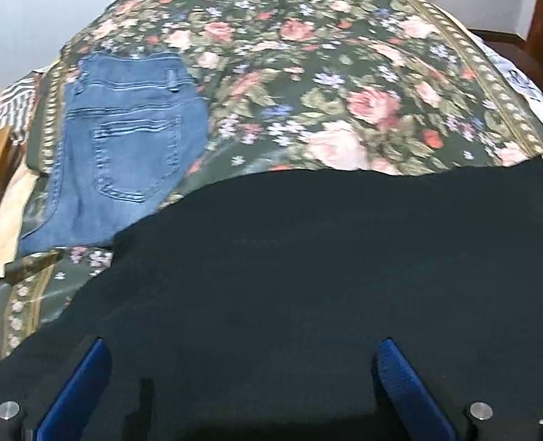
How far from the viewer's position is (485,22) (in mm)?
1534

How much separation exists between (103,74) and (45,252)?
0.29 meters

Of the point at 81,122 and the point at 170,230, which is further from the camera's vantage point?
the point at 81,122

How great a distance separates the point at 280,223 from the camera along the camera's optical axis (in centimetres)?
20.5

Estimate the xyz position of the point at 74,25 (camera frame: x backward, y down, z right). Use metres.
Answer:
(-1.083, -0.847, -0.803)

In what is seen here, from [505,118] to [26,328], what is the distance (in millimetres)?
625

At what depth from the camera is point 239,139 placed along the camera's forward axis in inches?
11.45

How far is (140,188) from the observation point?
374 mm

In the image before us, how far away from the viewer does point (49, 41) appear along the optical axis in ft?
3.57

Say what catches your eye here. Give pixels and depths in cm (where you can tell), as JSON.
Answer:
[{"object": "black pants", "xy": [353, 276]}, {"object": "floral bedspread", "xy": [353, 72], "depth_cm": 33.2}]

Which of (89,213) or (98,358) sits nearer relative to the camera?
(98,358)

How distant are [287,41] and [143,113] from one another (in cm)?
24.3

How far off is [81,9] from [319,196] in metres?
1.44

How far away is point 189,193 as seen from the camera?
0.25 meters

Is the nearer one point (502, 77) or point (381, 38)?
point (502, 77)

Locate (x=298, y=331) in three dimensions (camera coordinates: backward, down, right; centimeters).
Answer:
(-14.6, 4.9, 1.2)

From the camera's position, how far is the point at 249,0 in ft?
1.83

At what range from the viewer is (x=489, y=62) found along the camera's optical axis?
0.41 m
